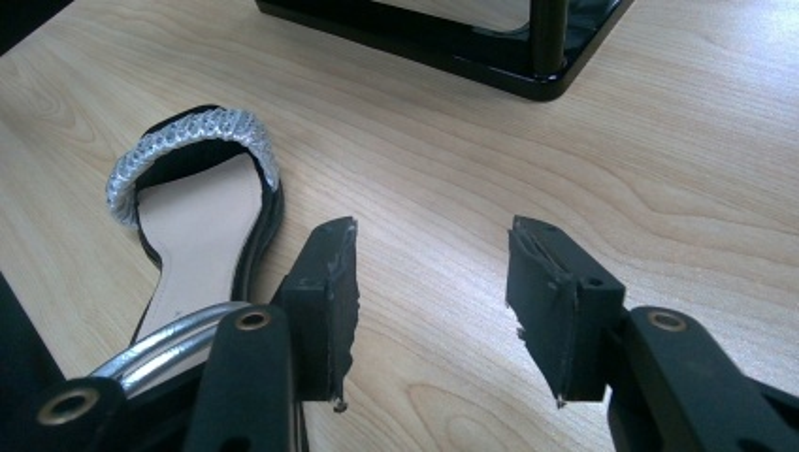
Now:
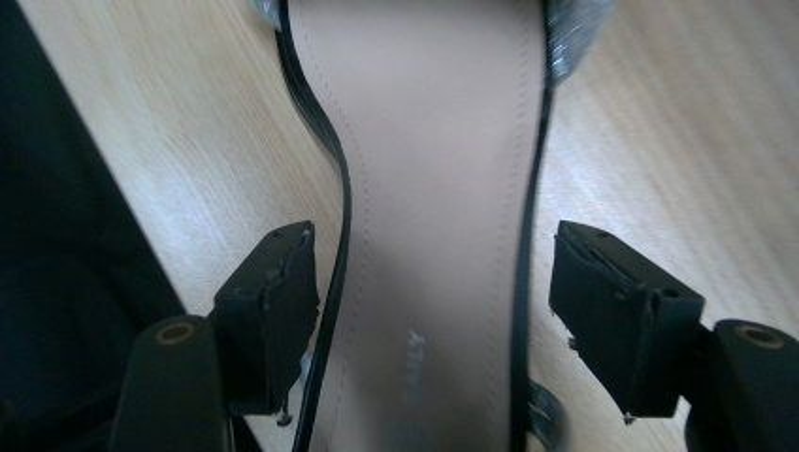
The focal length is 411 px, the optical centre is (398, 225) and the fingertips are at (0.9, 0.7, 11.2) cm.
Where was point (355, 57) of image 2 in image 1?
[171, 220]
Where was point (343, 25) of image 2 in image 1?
[165, 209]
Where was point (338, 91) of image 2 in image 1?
[164, 238]
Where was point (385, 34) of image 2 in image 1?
[185, 204]
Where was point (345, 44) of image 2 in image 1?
[166, 216]
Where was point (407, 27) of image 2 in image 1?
[195, 197]
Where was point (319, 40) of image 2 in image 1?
[154, 221]
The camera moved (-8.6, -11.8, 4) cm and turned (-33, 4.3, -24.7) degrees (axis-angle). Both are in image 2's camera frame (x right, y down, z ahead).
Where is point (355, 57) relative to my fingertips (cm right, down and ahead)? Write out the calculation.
Match in image 1: (171, 220)
Lens distortion: small
With the camera's turn undone = (171, 220) rotated by (33, -4.3, 24.7) degrees = (146, -203)
Disparity in y = -203 - 57 = -260 px
Pixels from centre = -203 - 225 = -428 px
Depth = (focal length * move down - pixels from centre * move ahead) / disparity = (411 * (-11.8) - (-428) * 4) / (-260) = (-4849.8 - (-1712)) / (-260) = -3137.8 / (-260) = 12.1 cm
Right of the camera = (x - centre x) * depth / focal length = (355 - 398) * 12.1 / 411 = -1.3 cm
Down from the camera = (y - centre y) * depth / focal length = (57 - 225) * 12.1 / 411 = -4.9 cm
From the fingertips = (right, down, depth) - fingertips = (-1.3, -4.9, 12.1) - (0.9, 0.7, 11.2) = (-2.2, -5.6, 0.9) cm
If I closed now, would that point be between the fingertips? no
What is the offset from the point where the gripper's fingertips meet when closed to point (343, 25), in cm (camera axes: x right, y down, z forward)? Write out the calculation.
Match in image 1: (165, 209)
Lens distortion: small
With the camera's turn undone = (165, 209) rotated by (33, -4.3, 24.7) degrees = (139, -227)
Disparity in y = -227 - 25 = -252 px
Pixels from centre = -227 - 225 = -452 px
Depth = (focal length * move down - pixels from centre * move ahead) / disparity = (411 * (-11.8) - (-452) * 4) / (-252) = (-4849.8 - (-1808)) / (-252) = -3041.8 / (-252) = 12.1 cm
Right of the camera = (x - centre x) * depth / focal length = (343 - 398) * 12.1 / 411 = -1.6 cm
Down from the camera = (y - centre y) * depth / focal length = (25 - 225) * 12.1 / 411 = -5.9 cm
From the fingertips = (right, down, depth) - fingertips = (-1.6, -5.9, 12.1) - (0.9, 0.7, 11.2) = (-2.5, -6.6, 0.9) cm
If I closed now, would that point be between the fingertips? no
